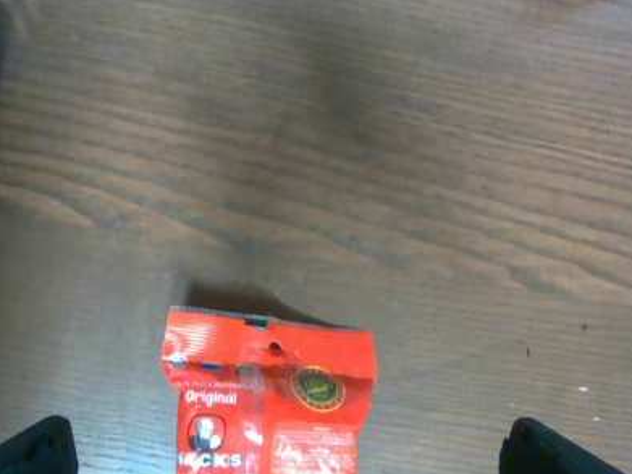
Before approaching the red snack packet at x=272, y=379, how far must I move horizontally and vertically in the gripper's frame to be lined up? 0.6 cm to the left, then 9.2 cm down.
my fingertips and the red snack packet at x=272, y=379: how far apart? ~16.2 cm.
